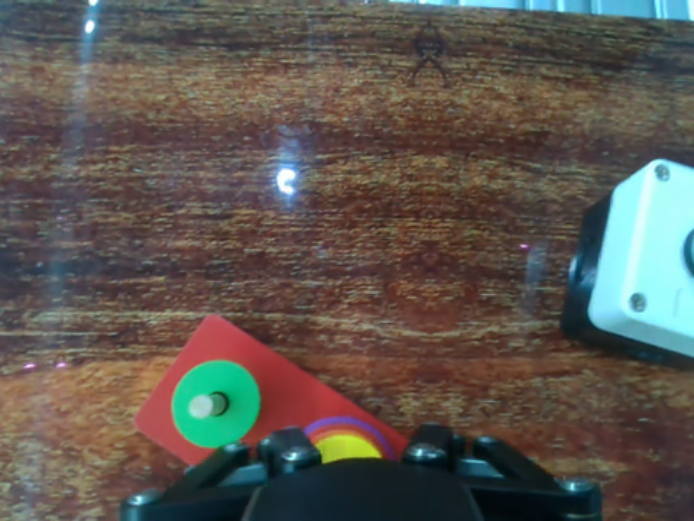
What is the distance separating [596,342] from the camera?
304mm

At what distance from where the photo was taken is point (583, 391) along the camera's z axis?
1.021ft

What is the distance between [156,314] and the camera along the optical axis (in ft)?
1.009

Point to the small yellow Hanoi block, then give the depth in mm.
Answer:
(346, 443), 258 mm

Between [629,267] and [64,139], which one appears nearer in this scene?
[629,267]

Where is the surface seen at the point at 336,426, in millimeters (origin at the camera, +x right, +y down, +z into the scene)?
(-4, 70, 276)

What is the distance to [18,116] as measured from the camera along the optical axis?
1.066 feet

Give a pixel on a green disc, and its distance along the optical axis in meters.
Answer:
(207,408), 0.234 meters

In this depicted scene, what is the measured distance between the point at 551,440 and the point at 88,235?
238mm

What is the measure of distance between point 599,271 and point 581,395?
0.216ft

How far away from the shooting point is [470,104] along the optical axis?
341mm

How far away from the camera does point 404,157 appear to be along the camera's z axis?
1.090 feet

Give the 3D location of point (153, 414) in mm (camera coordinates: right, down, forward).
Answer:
(-85, 68, 292)

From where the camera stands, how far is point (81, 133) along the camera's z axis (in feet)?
1.065

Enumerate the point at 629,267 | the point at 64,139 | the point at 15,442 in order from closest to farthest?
the point at 629,267 < the point at 15,442 < the point at 64,139

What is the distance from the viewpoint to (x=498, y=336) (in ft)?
1.031

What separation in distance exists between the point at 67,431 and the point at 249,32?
21.2cm

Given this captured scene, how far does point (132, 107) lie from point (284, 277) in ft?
0.373

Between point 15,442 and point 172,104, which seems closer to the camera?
point 15,442
